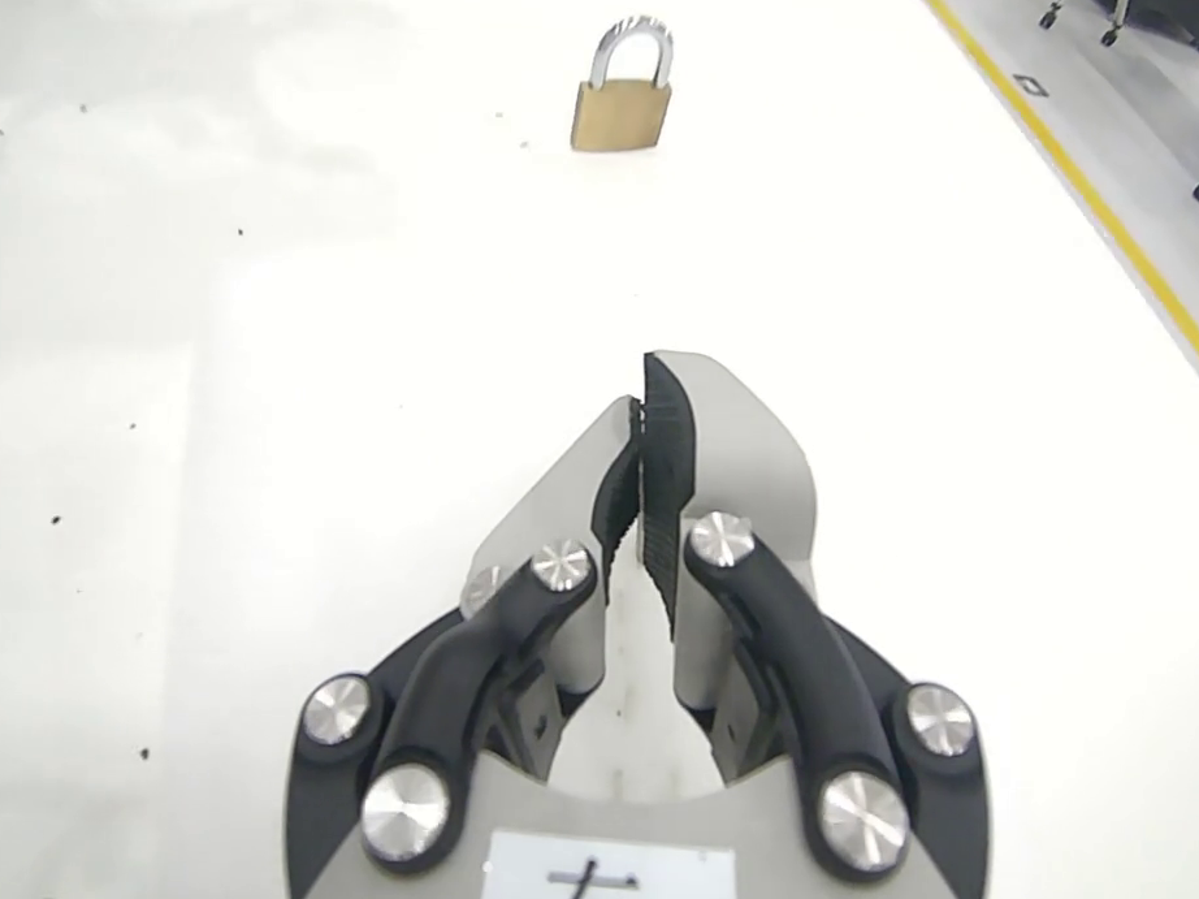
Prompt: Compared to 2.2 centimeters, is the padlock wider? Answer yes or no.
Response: Yes

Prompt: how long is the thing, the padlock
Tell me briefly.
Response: Best guess, 5.9 centimeters.

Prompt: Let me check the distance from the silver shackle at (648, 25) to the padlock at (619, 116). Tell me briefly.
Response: Close to 4.1 centimeters.

